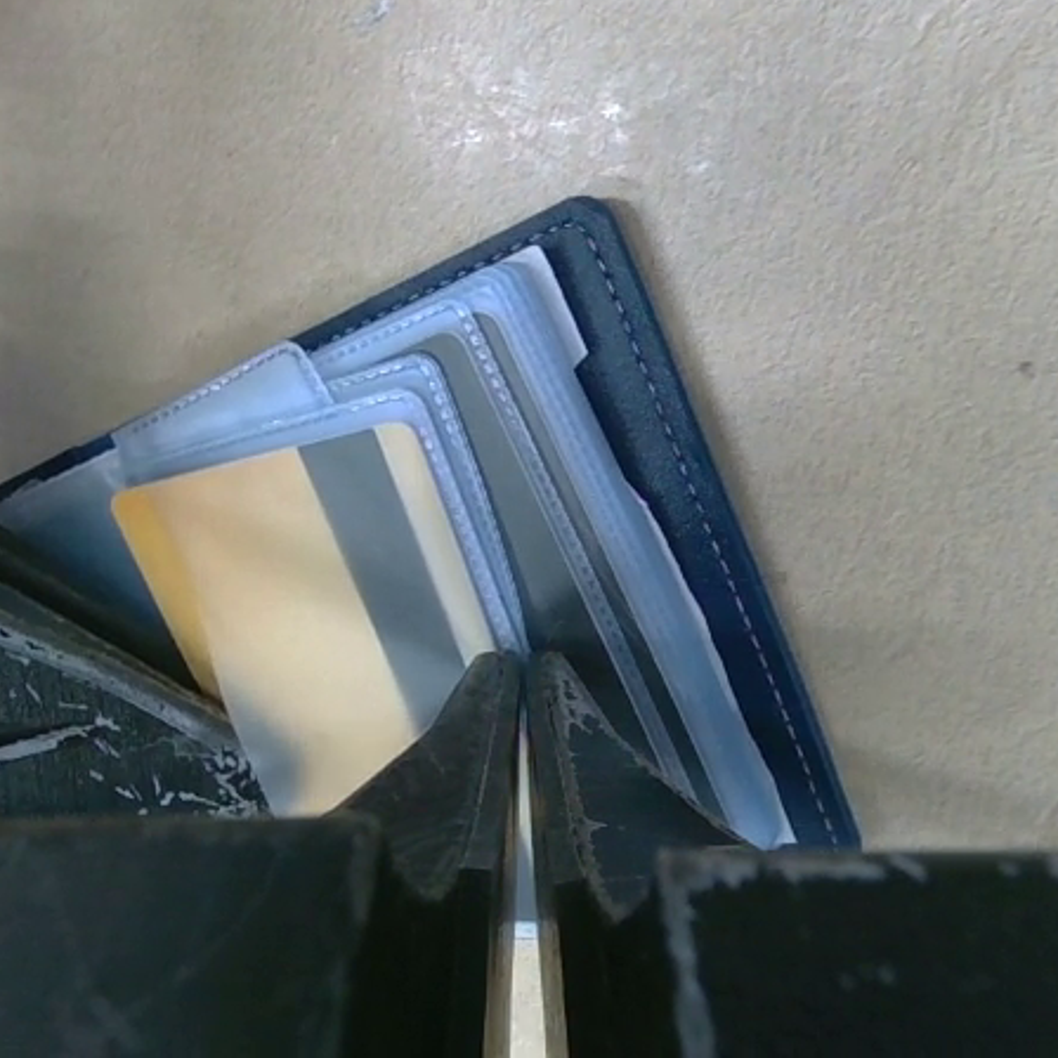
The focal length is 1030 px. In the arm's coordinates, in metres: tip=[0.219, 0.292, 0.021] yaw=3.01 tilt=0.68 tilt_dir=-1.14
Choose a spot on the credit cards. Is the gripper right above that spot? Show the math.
Credit cards: at (279, 610)
Where the gripper would land: (570, 647)
Gap right in the picture ≈ -0.043 m
Gap up in the picture ≈ 0.005 m
Picture right, in the arm's axes = (cos(yaw), sin(yaw)) = (cos(3.01), sin(3.01)) = (-0.991, 0.131)
Picture up, in the arm's axes = (-sin(yaw), cos(yaw)) = (-0.131, -0.991)
Move = gap right · picture right + gap up · picture up = -0.043 · (-0.991, 0.131) + 0.005 · (-0.131, -0.991) = (0.042, -0.011) m
Goal = tip + move = (0.219, 0.292) + (0.042, -0.011) = (0.261, 0.281) m
Distance to move = √(0.042² + (-0.011)²) = 0.043 m
Lined up (within 0.02 m)? 0.043 ≥ 0.02, so no
